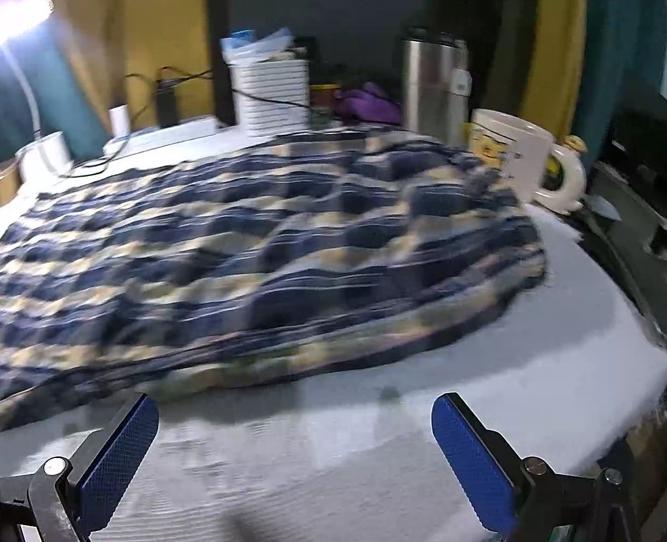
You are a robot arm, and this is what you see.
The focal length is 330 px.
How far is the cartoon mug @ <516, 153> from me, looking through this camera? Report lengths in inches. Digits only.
11.2
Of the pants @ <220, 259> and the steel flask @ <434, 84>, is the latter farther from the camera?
Yes
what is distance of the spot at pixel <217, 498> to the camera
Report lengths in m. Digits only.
0.098
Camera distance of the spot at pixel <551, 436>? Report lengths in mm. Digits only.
120
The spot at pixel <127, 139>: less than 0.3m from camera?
No
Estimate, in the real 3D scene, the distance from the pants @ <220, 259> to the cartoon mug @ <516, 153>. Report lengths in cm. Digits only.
29.9
